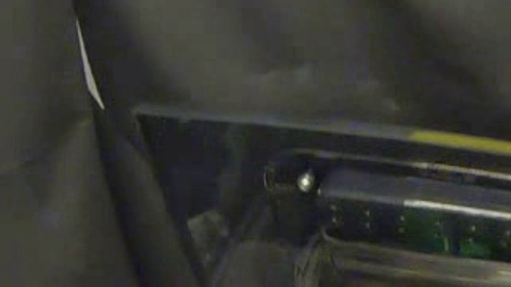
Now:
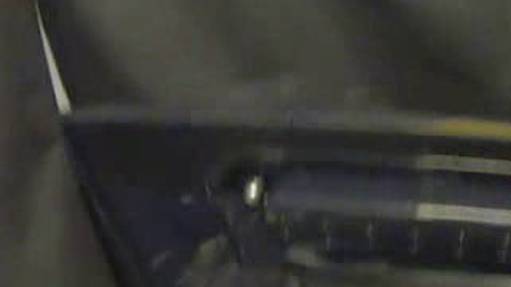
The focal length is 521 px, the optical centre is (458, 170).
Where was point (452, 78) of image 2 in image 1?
[457, 79]
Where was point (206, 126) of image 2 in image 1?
[265, 128]
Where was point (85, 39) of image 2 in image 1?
[115, 21]
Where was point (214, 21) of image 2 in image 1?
[239, 13]
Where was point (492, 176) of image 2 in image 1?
[496, 182]
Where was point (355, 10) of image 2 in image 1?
[372, 11]
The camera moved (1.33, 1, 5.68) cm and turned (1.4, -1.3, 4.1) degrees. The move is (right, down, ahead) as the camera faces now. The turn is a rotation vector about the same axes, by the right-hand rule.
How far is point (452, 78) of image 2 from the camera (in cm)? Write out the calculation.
Match in image 1: (457, 79)
Lens distortion: too large to triangulate
Depth ≈ 73.2 cm
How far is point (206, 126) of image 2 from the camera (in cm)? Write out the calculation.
Match in image 1: (265, 128)
Lens distortion: too large to triangulate
Depth ≈ 21.4 cm
